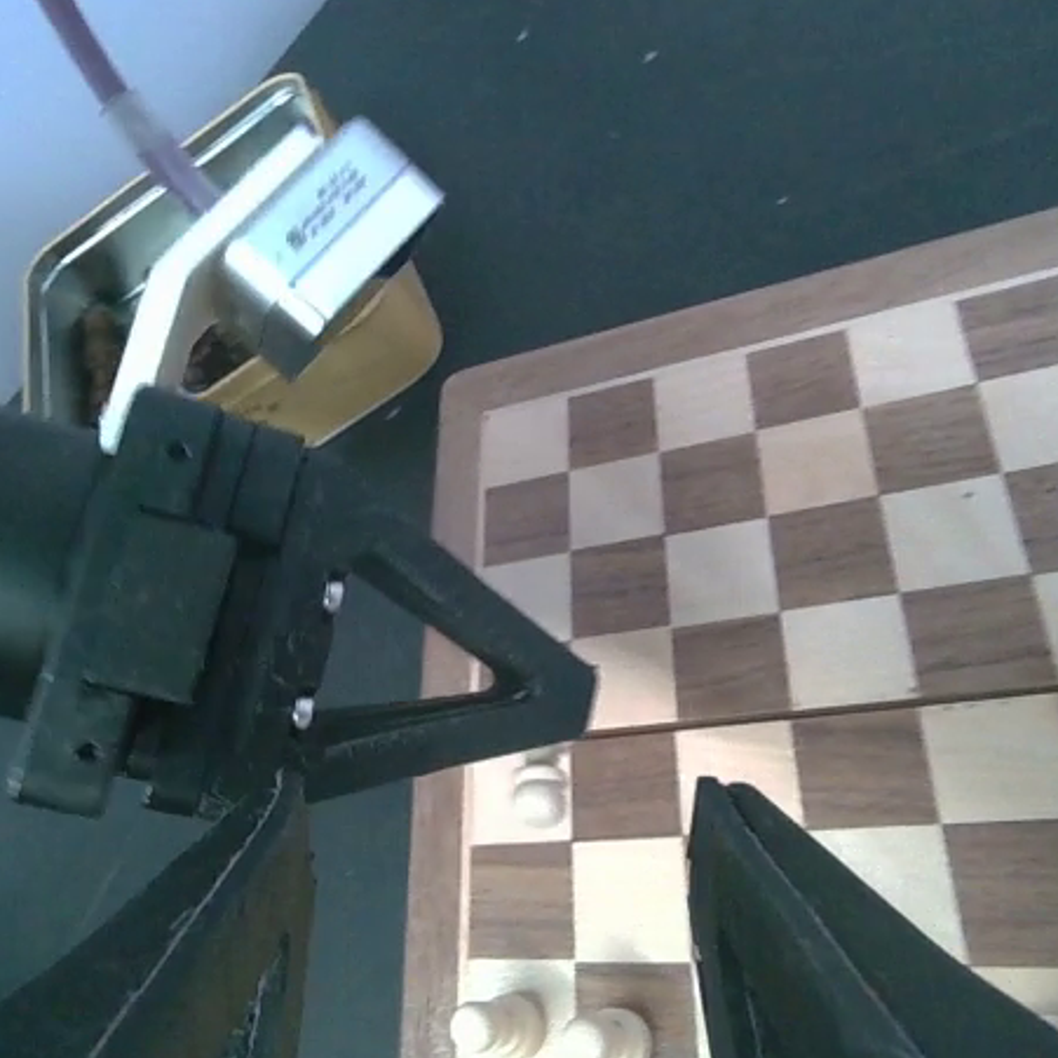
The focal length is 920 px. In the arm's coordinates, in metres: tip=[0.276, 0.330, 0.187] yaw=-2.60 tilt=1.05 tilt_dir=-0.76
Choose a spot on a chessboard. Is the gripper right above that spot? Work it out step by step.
Chessboard: at (876, 531)
Spot straight below the gripper: (780, 959)
Error right in the image ~ 0.042 m
Error up in the image ~ 0.104 m
Image right, in the arm's axes = (cos(yaw), sin(yaw)) = (cos(-2.60), sin(-2.60)) = (-0.857, -0.516)
Image up, in the arm's axes = (-sin(yaw), cos(yaw)) = (0.516, -0.857)
Move = error right * image right + error up * image up = 0.042 * (-0.857, -0.516) + 0.104 * (0.516, -0.857) = (0.018, -0.111) m
Target = tip + move = (0.276, 0.330) + (0.018, -0.111) = (0.294, 0.219) m
Length of the move = sqrt(0.018**2 + (-0.111)**2) = 0.112 m
Lined up (within 0.02 m)? 0.112 >= 0.02, so no
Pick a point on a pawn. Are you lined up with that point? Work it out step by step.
Pawn: at (606, 1042)
Spot straight below the gripper: (780, 959)
Error right in the image ~ -0.037 m
Error up in the image ~ -0.017 m
Image right, in the arm's axes = (cos(yaw), sin(yaw)) = (cos(-2.60), sin(-2.60)) = (-0.857, -0.516)
Image up, in the arm's axes = (-sin(yaw), cos(yaw)) = (0.516, -0.857)
Move = error right * image right + error up * image up = -0.037 * (-0.857, -0.516) + (-0.017) * (0.516, -0.857) = (0.023, 0.034) m
Target = tip + move = (0.276, 0.330) + (0.023, 0.034) = (0.299, 0.364) m
Length of the move = sqrt(0.023**2 + 0.034**2) = 0.041 m
Lined up (within 0.02 m)? 0.041 >= 0.02, so no
